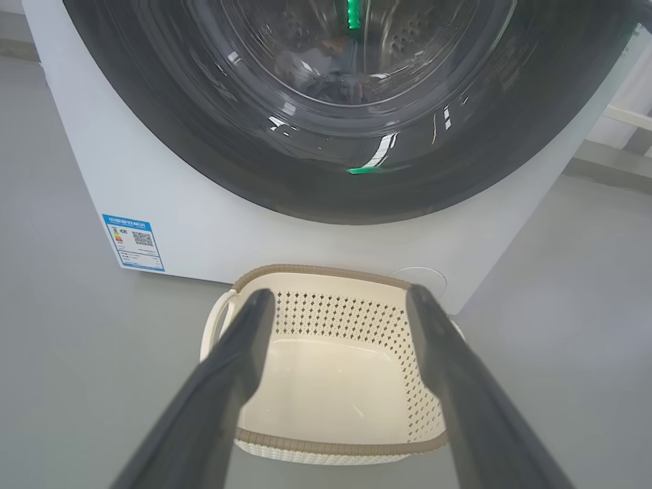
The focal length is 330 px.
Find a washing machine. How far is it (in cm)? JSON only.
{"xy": [327, 133], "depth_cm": 35.5}
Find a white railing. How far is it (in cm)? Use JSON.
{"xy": [631, 116], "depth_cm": 114.9}
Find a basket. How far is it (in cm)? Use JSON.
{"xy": [341, 409], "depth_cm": 44.6}
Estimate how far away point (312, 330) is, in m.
0.509
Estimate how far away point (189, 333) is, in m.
0.483
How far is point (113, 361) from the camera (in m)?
0.435
